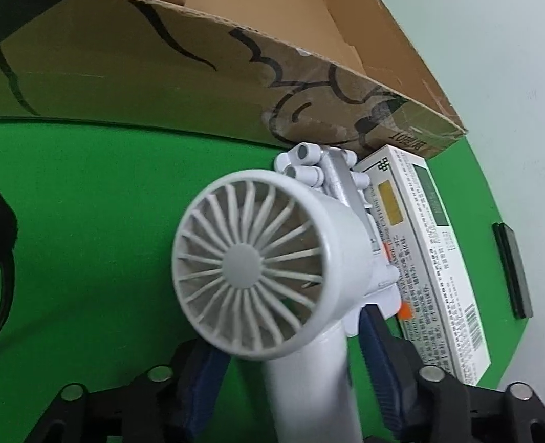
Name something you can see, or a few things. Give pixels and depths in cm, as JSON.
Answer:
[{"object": "black bar", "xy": [512, 270], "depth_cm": 38.6}, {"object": "white handheld fan", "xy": [251, 264], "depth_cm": 8.7}, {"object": "large open cardboard box", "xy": [143, 80], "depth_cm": 11.1}]

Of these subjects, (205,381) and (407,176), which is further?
(407,176)

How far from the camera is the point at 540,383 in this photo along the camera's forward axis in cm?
41.7

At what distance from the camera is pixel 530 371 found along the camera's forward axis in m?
0.442

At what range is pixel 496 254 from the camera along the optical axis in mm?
403

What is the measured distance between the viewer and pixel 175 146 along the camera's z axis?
5.90 inches

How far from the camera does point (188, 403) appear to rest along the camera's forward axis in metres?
0.071

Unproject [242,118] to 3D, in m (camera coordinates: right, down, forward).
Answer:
(-0.016, -0.052, 0.154)

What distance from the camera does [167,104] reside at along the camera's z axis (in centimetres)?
13.0

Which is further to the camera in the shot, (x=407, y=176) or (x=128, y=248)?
(x=407, y=176)

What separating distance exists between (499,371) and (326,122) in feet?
1.155

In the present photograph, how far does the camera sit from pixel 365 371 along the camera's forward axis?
0.161 m

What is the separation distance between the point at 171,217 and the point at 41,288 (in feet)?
0.214

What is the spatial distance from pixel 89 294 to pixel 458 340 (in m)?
0.203

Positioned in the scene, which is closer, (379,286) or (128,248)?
(128,248)

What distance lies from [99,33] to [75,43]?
0.40 inches

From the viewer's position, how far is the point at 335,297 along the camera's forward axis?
3.14 inches

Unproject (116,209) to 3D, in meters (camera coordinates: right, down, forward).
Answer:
(-0.066, -0.005, 0.121)
